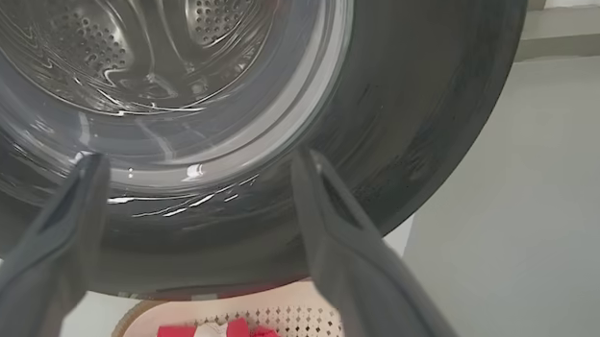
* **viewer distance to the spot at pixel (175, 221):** 41.0 centimetres
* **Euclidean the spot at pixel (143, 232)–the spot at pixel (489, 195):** 72.9 centimetres
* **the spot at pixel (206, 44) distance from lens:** 40.0 centimetres
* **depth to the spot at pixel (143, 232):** 40.4 centimetres
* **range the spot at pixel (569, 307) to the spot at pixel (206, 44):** 64.3 centimetres
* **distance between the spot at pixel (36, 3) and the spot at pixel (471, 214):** 79.0 centimetres
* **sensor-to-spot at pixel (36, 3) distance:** 33.4 centimetres
